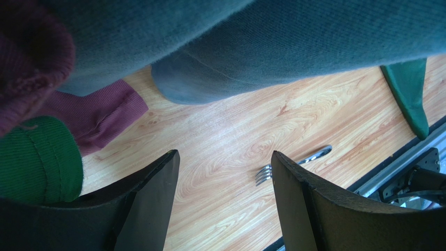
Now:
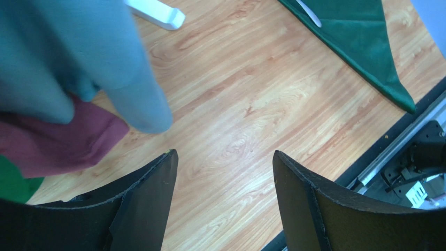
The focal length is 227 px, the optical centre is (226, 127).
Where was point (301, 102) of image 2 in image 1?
[334, 110]
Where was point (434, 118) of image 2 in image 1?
[435, 145]
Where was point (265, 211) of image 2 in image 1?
[273, 216]
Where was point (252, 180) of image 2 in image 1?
[268, 184]
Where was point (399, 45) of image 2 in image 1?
[433, 67]
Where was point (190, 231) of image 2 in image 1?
[197, 230]
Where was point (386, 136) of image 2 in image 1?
[393, 155]
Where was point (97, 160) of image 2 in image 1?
[104, 143]
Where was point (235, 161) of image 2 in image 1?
[257, 162]
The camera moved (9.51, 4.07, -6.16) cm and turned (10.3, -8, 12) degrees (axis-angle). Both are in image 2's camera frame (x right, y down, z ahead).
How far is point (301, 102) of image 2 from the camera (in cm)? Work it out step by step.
In image 1: (334, 110)
Lens distortion: small
With the camera's turn undone = (334, 110) rotated by (-10.3, 8, -12) degrees = (373, 124)
Shift in x = 373 − 301 = 72 px
Pixels from centre = 373 − 226 = 147 px
Depth = (focal length × move right − pixels from centre × move ahead) / shift = (227 × 9.51 − 147 × (-6.16)) / 72 = (2158.77 − (-905.52)) / 72 = 3064.29 / 72 = 42.6 cm
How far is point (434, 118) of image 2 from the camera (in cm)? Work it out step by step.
In image 1: (435, 145)
Lens distortion: small
With the camera's turn undone = (435, 145) rotated by (-10.3, 8, -12) degrees = (510, 137)
Shift in x = 510 − 434 = 76 px
Pixels from centre = 510 − 226 = 284 px
Depth = (focal length × move right − pixels from centre × move ahead) / shift = (227 × 9.51 − 284 × (-6.16)) / 76 = (2158.77 − (-1749.44)) / 76 = 3908.21 / 76 = 51.4 cm
